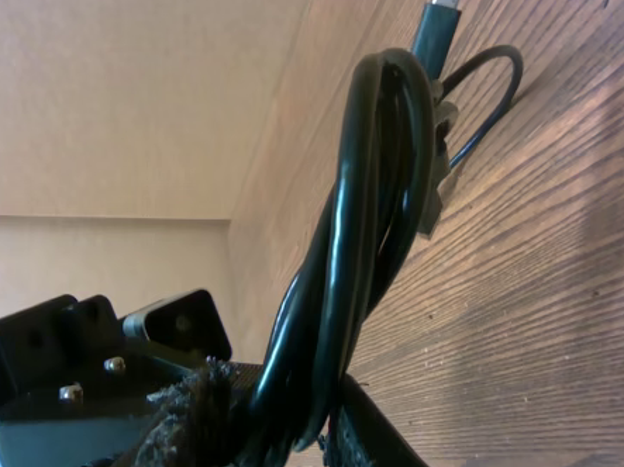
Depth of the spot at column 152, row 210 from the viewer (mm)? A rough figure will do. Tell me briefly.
Depth: 1006 mm.
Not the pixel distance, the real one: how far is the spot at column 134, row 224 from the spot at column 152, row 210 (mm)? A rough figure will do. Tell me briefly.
Straight line: 125 mm.
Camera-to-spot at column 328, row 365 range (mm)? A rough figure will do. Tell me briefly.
It's 84 mm away.
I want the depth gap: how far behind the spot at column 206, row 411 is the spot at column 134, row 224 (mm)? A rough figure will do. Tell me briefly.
Close to 1024 mm.
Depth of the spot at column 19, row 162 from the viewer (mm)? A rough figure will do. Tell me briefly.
Approximately 781 mm.
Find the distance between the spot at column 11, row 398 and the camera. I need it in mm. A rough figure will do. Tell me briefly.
Close to 145 mm.
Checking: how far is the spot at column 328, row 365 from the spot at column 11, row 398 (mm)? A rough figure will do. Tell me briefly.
Around 124 mm, point to point.
